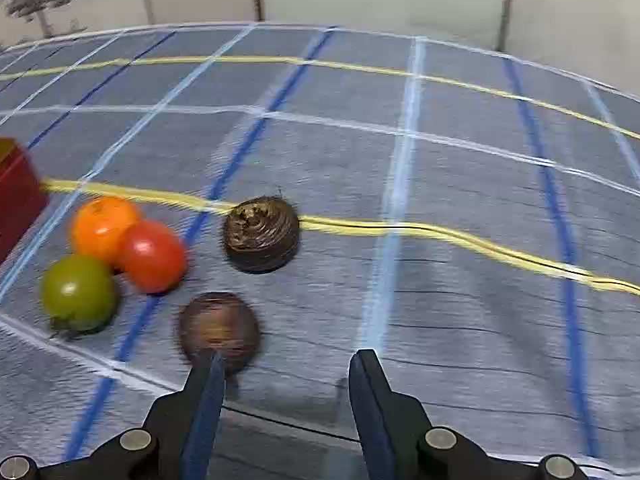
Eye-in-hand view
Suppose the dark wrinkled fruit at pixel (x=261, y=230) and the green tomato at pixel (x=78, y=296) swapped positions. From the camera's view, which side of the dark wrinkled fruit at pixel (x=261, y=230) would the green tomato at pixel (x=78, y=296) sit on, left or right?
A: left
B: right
B: right
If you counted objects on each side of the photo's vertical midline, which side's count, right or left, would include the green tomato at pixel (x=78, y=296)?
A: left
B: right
A: left
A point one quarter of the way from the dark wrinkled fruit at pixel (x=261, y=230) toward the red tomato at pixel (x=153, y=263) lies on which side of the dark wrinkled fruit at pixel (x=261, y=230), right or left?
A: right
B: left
B: left
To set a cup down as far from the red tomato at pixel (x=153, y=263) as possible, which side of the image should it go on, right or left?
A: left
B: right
B: right
